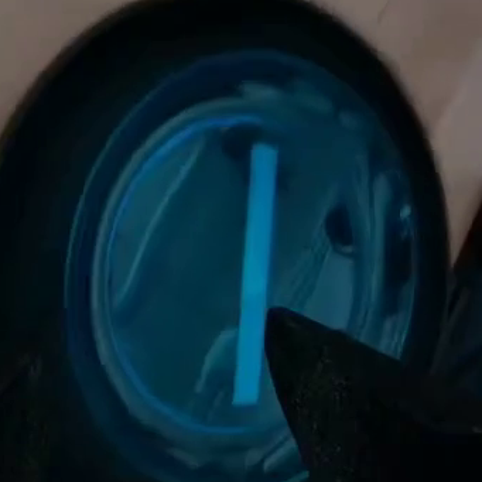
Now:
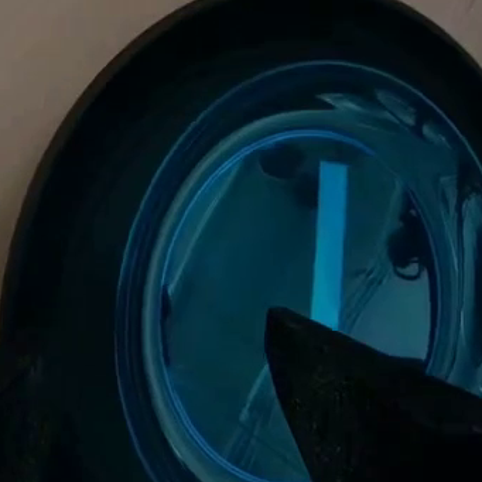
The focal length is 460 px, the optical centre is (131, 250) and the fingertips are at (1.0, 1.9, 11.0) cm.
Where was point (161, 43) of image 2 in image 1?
[103, 38]
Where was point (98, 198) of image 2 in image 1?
[48, 179]
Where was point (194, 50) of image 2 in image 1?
[134, 44]
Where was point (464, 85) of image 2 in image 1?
[373, 76]
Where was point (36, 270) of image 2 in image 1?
out of view
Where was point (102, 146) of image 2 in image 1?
[51, 131]
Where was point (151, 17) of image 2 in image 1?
[91, 16]
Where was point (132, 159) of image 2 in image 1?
[79, 143]
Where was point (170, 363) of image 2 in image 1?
[120, 330]
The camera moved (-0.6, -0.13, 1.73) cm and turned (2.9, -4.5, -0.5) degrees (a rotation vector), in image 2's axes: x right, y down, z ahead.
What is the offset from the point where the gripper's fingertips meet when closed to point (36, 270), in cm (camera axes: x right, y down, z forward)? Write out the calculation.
In image 1: out of view, so can't triangulate
Depth by eye ≈ 11.7 cm
Right of the camera = (x - centre x) · depth / focal length = (36 - 131) · 11.7 / 460 = -2.4 cm
Down from the camera = (y - centre y) · depth / focal length = (270 - 250) · 11.7 / 460 = 0.5 cm
From the fingertips = (right, down, depth) - fingertips = (-2.4, 0.5, 11.7) - (1.0, 1.9, 11.0) = (-3.4, -1.4, 0.7) cm
If I closed now, would that point be between the fingertips? maybe
